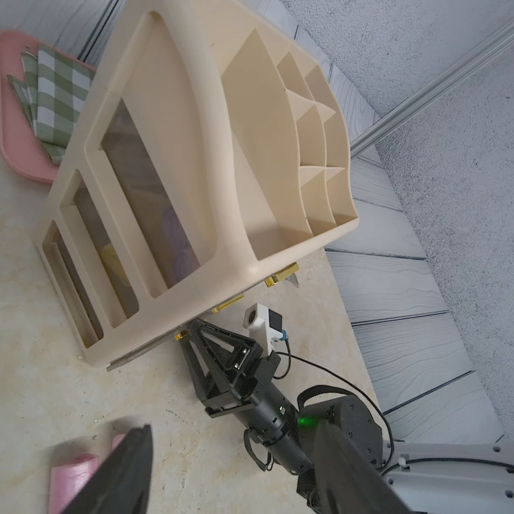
1. What distance is the pink tray located at (18,133) from the camera at? In millimetres, please. Just the number.
345
2. Does the end effector need a leftward or rightward shift to align with the pink tray located at (18,133)?
left
